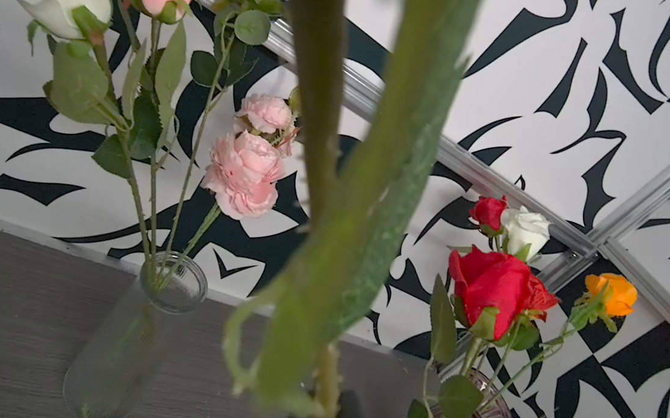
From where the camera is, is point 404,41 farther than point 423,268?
No

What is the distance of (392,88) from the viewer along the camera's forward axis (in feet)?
0.26

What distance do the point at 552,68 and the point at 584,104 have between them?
0.10m

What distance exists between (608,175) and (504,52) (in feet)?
1.16

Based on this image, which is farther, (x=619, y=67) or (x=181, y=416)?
(x=619, y=67)

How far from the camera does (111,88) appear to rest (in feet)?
0.81

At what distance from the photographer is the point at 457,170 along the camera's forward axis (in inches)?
25.16

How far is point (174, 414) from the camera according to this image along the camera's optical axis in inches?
20.73

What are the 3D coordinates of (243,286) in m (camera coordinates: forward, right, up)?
(0.744, -0.166, -0.129)

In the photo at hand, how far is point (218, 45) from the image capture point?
15.25 inches

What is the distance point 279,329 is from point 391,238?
0.104 ft

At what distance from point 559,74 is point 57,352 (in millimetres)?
755

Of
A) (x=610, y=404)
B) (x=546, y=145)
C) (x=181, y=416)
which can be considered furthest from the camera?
(x=610, y=404)

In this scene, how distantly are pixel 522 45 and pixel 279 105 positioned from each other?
35.9 centimetres

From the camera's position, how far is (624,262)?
78.2 centimetres

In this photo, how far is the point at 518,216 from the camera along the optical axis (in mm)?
489

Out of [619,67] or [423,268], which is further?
[423,268]

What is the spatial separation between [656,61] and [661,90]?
2.36 inches

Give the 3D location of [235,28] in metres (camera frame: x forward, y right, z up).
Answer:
(0.377, -0.095, 0.162)

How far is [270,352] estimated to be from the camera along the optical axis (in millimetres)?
94

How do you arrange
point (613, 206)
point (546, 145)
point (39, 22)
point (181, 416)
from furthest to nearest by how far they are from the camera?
point (613, 206) → point (546, 145) → point (181, 416) → point (39, 22)

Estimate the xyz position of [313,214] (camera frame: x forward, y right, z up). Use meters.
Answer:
(0.095, -0.005, -0.001)

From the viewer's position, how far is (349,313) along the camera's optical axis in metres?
0.10
